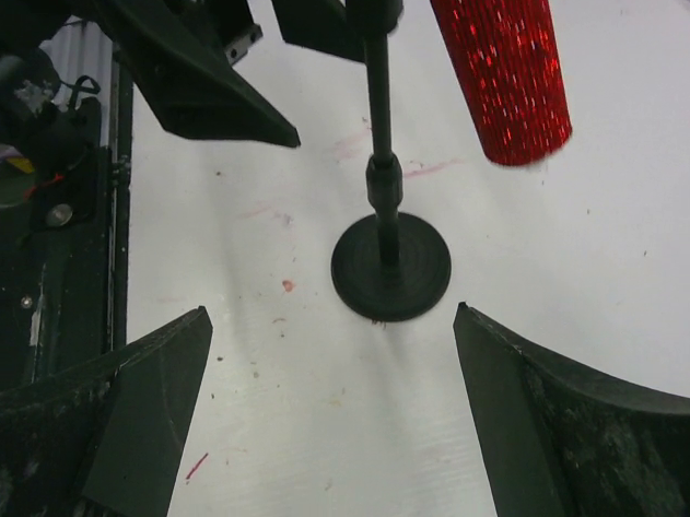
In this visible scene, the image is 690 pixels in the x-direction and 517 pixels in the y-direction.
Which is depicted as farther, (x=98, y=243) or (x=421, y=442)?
(x=98, y=243)

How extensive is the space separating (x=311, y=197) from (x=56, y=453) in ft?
1.285

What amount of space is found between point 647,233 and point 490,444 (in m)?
0.370

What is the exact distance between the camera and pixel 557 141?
0.593ft

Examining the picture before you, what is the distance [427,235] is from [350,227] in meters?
0.073

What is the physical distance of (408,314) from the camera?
0.370 m

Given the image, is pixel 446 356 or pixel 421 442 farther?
pixel 446 356

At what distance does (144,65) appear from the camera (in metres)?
0.215

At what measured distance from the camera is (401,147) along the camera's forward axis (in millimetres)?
468

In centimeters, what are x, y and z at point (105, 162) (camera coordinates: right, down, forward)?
(-28.4, -11.4, 50.8)

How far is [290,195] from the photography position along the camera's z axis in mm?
455

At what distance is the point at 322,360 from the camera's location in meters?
0.367

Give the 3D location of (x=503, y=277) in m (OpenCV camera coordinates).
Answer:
(0.142, 0.017, 0.383)

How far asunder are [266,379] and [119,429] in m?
0.283

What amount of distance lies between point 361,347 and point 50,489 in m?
0.308

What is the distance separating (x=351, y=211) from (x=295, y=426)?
0.689ft

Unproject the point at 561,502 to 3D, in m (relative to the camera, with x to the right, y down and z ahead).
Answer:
(0.040, 0.045, 0.077)

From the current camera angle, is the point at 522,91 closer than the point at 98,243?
Yes

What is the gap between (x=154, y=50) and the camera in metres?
0.208

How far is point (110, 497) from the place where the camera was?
3.42 inches

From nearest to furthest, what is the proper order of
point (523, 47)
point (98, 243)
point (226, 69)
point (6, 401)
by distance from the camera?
point (6, 401) → point (523, 47) → point (226, 69) → point (98, 243)

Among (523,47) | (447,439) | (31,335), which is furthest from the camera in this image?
(31,335)

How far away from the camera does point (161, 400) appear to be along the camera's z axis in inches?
4.34
